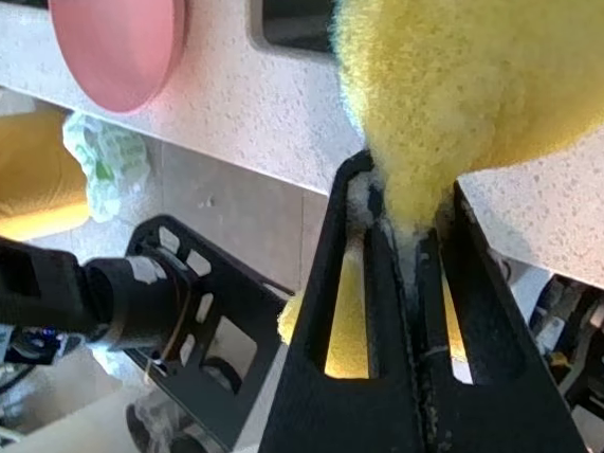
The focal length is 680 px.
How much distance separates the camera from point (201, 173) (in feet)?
6.726

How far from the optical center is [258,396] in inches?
24.32

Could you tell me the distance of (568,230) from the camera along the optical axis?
39.2 cm

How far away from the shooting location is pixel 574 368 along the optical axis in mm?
1072

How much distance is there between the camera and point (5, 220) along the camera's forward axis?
2.168 meters

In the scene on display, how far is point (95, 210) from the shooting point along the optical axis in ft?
7.470

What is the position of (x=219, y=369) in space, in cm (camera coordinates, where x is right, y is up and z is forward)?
(-7.7, -13.5, 65.5)

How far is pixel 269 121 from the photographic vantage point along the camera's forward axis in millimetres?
542

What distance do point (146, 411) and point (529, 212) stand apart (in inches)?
71.20

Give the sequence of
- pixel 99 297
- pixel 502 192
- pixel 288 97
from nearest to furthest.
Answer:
pixel 502 192
pixel 288 97
pixel 99 297

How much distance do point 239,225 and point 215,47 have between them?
141.5 centimetres

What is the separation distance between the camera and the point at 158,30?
59.0cm

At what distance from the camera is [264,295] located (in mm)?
632

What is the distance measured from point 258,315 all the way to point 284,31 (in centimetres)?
25.4

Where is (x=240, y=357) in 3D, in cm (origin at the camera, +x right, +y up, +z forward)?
(-5.6, -12.0, 64.1)

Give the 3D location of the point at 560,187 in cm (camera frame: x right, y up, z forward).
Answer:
(14.9, 2.2, 38.8)

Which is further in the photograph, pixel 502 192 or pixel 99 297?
pixel 99 297

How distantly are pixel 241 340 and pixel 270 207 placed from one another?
4.087 feet

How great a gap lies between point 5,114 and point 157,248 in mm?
1817

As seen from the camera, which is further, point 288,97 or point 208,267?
point 208,267

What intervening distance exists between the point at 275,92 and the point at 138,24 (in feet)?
0.551

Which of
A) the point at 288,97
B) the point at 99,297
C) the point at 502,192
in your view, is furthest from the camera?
the point at 99,297
